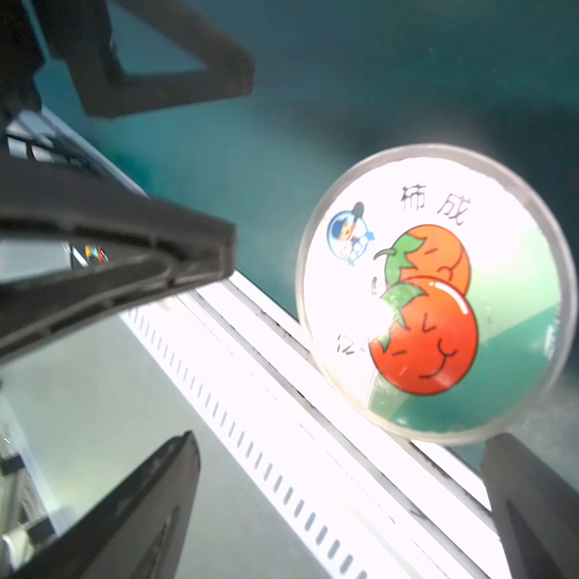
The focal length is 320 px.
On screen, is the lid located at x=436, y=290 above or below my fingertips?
above

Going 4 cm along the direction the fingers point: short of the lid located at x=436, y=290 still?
no

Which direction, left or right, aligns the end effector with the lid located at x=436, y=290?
right

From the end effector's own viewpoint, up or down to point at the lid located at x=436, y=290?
up

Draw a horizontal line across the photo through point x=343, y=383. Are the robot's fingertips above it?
no

